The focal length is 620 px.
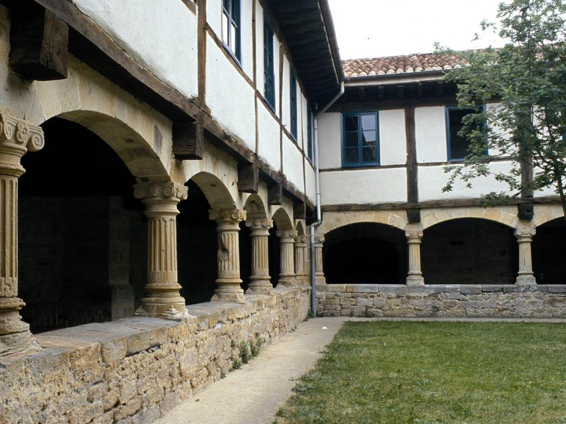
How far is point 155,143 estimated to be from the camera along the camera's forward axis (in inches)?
197

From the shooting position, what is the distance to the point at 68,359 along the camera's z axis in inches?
136

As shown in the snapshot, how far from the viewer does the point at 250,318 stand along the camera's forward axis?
7.89 metres

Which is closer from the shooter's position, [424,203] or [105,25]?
[105,25]

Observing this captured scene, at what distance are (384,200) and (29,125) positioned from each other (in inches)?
460

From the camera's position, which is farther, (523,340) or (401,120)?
(401,120)

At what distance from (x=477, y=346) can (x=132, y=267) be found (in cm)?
539

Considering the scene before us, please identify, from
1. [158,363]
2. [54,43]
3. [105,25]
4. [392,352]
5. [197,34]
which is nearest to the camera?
[54,43]

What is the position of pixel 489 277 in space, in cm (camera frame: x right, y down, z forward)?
(533, 168, 1601)

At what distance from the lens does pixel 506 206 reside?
45.5ft

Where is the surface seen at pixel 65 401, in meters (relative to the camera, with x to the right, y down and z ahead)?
(-1.22, 1.07, 3.41)

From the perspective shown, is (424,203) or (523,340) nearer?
(523,340)

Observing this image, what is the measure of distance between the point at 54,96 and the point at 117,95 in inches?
30.5

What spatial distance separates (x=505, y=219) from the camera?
13868 mm

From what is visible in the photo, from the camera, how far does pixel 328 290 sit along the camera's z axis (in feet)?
46.9

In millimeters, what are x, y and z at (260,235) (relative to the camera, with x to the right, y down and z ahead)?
(-351, 365, 9356)

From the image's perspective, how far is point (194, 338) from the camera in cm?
562

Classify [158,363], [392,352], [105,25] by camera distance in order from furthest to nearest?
[392,352] → [158,363] → [105,25]

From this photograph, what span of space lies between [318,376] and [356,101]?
950 centimetres

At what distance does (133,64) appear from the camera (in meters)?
4.19

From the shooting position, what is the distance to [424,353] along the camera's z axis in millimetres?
7951

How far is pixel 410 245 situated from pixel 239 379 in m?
8.72

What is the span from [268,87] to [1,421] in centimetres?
703
